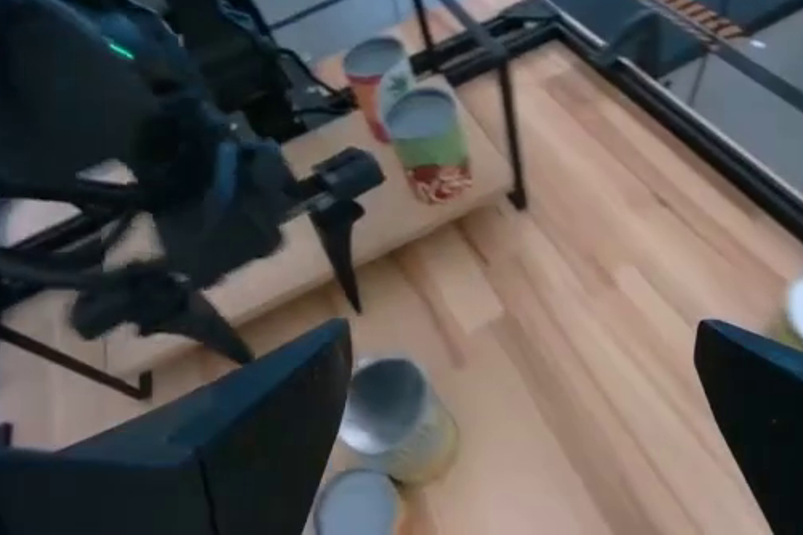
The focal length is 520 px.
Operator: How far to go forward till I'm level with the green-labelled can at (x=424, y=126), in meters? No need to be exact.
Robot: 0.34 m
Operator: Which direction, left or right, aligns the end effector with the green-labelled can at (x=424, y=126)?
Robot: left
